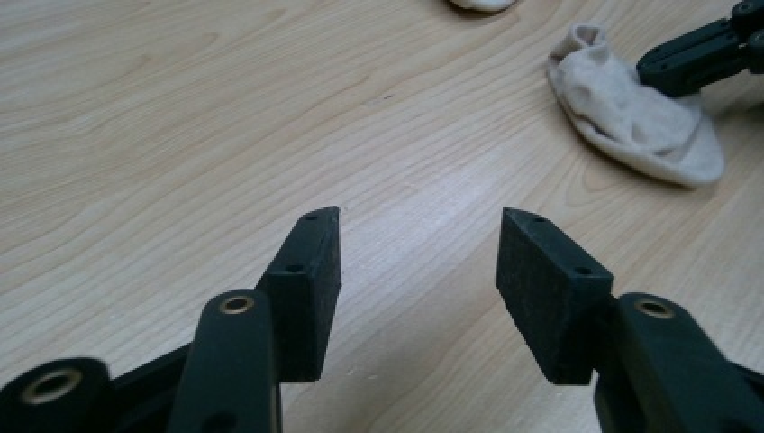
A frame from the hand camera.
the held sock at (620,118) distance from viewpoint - 19 cm
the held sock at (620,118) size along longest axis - 11 cm
